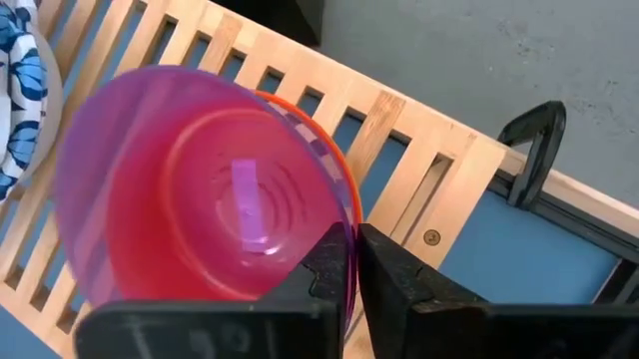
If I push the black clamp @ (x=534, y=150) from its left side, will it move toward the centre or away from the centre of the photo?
away from the centre
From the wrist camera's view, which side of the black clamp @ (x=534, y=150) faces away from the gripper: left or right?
right
